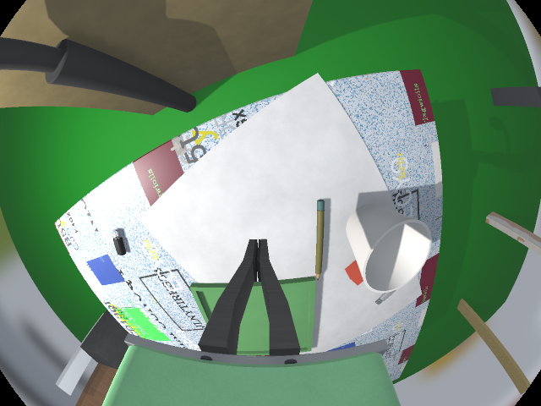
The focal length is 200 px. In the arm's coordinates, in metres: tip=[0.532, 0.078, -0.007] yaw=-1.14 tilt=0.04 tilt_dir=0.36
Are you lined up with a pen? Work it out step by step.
Pen: pixel (319, 237)
Where the gripper would land: (261, 211)
Gap right in the picture: about 0.072 m
Gap up in the picture: about -0.033 m
Picture right, in the arm's axes = (cos(yaw), sin(yaw)) = (cos(-1.14), sin(-1.14)) = (0.418, -0.909)
Picture up, in the arm's axes = (-sin(yaw), cos(yaw)) = (0.909, 0.418)
Move = gap right * picture right + gap up * picture up = 0.072 * (0.418, -0.909) + (-0.033) * (0.909, 0.418) = (0.000, -0.079) m
New position = tip + move = (0.532, 0.078) + (0.000, -0.079) = (0.532, -0.001) m
Length of the move = sqrt(0.000^2 + (-0.079)^2) = 0.079 m
Lined up (within 0.02 m)? 0.079 >= 0.02, so no
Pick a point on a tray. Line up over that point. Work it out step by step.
Tray: pixel (258, 315)
Where the gripper would land: (261, 211)
Gap right in the picture: about -0.014 m
Gap up in the picture: about -0.186 m
Picture right, in the arm's axes = (cos(yaw), sin(yaw)) = (cos(-1.14), sin(-1.14)) = (0.418, -0.909)
Picture up, in the arm's axes = (-sin(yaw), cos(yaw)) = (0.909, 0.418)
Move = gap right * picture right + gap up * picture up = -0.014 * (0.418, -0.909) + (-0.186) * (0.909, 0.418) = (-0.175, -0.065) m
New position = tip + move = (0.532, 0.078) + (-0.175, -0.065) = (0.357, 0.013) m
Length of the move = sqrt((-0.175)^2 + (-0.065)^2) = 0.187 m
Already lined up (within 0.02 m)? 0.187 >= 0.02, so no
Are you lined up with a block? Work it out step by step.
Block: pixel (354, 272)
Where the gripper would land: (261, 211)
Gap right in the picture: about 0.126 m
Gap up in the picture: about -0.088 m
Picture right, in the arm's axes = (cos(yaw), sin(yaw)) = (cos(-1.14), sin(-1.14)) = (0.418, -0.909)
Picture up, in the arm's axes = (-sin(yaw), cos(yaw)) = (0.909, 0.418)
Move = gap right * picture right + gap up * picture up = 0.126 * (0.418, -0.909) + (-0.088) * (0.909, 0.418) = (-0.027, -0.151) m
New position = tip + move = (0.532, 0.078) + (-0.027, -0.151) = (0.505, -0.073) m
Length of the move = sqrt((-0.027)^2 + (-0.151)^2) = 0.153 m
Lined up (within 0.02 m)? 0.153 >= 0.02, so no
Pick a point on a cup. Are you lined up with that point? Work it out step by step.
Cup: pixel (391, 251)
Where the gripper would land: (261, 211)
Gap right in the picture: about 0.166 m
Gap up in the picture: about -0.046 m
Picture right, in the arm's axes = (cos(yaw), sin(yaw)) = (cos(-1.14), sin(-1.14)) = (0.418, -0.909)
Picture up, in the arm's axes = (-sin(yaw), cos(yaw)) = (0.909, 0.418)
Move = gap right * picture right + gap up * picture up = 0.166 * (0.418, -0.909) + (-0.046) * (0.909, 0.418) = (0.028, -0.170) m
New position = tip + move = (0.532, 0.078) + (0.028, -0.170) = (0.560, -0.092) m
Length of the move = sqrt(0.028^2 + (-0.170)^2) = 0.172 m
Lined up (within 0.02 m)? 0.172 >= 0.02, so no
